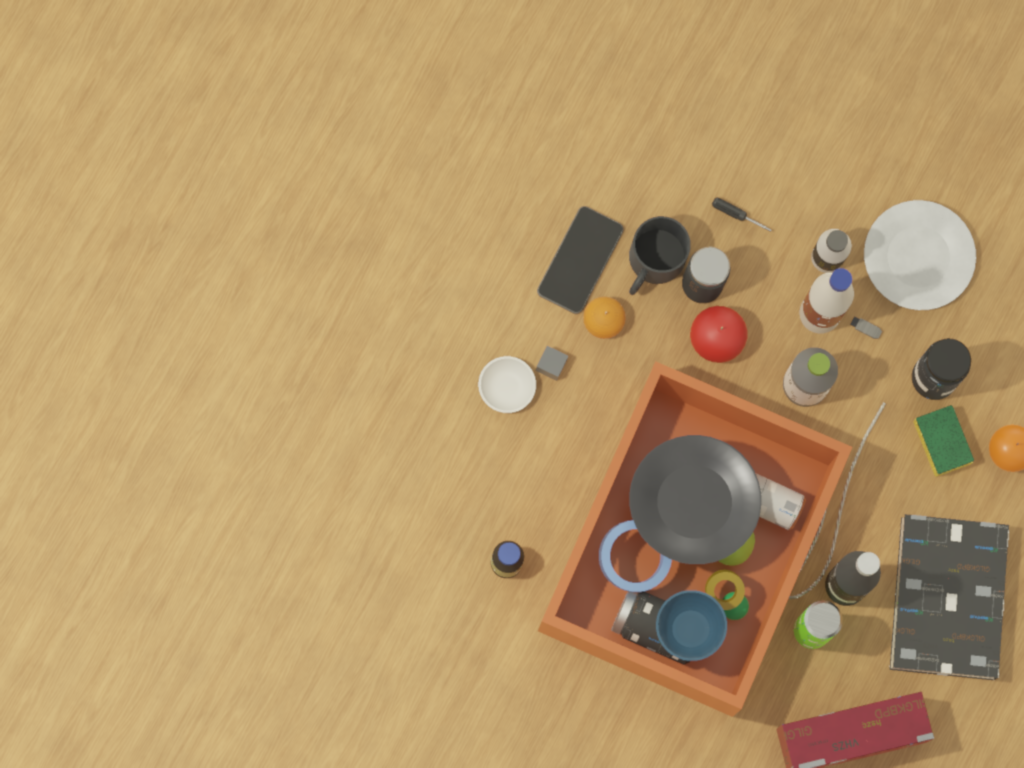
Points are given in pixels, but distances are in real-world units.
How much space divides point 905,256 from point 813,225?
14.0 centimetres

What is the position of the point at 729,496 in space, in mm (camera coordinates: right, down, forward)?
(304, 157, 4943)

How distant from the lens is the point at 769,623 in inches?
192.30

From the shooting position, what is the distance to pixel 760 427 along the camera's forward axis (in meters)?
4.998

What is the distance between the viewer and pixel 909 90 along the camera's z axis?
16.924 feet

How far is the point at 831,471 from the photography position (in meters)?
4.927

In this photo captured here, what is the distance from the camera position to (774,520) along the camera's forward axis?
4970 millimetres

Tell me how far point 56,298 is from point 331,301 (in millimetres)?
393

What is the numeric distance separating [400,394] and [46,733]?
69.1cm

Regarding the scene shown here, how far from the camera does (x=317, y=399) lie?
16.529ft

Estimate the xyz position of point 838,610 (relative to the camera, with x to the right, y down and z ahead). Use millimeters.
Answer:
(451, 313, 4879)

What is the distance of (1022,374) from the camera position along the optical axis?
5.087m

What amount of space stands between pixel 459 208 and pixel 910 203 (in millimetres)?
653

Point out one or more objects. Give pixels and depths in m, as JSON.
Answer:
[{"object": "mug", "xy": [658, 251], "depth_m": 5.094}, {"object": "jar", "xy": [706, 275], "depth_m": 4.968}]

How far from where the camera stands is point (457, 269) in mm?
5081
